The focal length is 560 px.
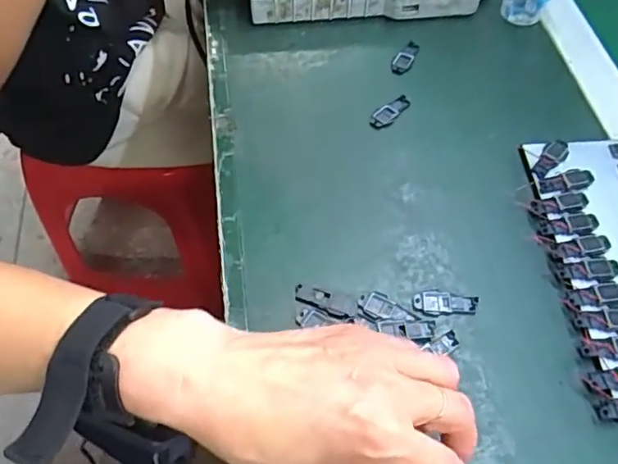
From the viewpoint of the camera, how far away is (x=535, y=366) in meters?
0.330

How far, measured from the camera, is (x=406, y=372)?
0.855 feet

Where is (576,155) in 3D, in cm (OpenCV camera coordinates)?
(19.6, -5.6, 40.9)

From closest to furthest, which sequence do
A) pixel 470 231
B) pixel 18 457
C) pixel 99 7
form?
pixel 18 457
pixel 470 231
pixel 99 7

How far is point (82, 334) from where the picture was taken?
0.256 meters

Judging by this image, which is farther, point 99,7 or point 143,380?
point 99,7

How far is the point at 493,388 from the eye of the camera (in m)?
0.325

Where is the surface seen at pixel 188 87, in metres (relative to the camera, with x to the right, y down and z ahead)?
(-0.148, -0.178, 0.688)

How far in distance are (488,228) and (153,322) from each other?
232mm

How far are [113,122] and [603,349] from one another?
58.3cm

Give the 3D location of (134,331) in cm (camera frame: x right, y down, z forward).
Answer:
(-8.1, 4.6, 25.8)

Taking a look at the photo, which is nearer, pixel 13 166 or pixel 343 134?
pixel 343 134

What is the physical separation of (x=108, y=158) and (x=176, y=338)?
0.546 m

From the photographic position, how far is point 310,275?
35.9 centimetres

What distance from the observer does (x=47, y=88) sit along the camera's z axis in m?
0.633

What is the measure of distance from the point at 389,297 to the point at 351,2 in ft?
0.914

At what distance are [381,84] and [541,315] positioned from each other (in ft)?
0.721

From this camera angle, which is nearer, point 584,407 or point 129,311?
point 129,311

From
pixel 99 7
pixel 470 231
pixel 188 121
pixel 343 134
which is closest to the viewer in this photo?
pixel 470 231

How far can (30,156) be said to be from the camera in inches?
30.90

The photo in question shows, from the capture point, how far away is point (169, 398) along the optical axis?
0.246m

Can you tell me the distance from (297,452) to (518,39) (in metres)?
0.428

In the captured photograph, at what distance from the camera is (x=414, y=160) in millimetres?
415
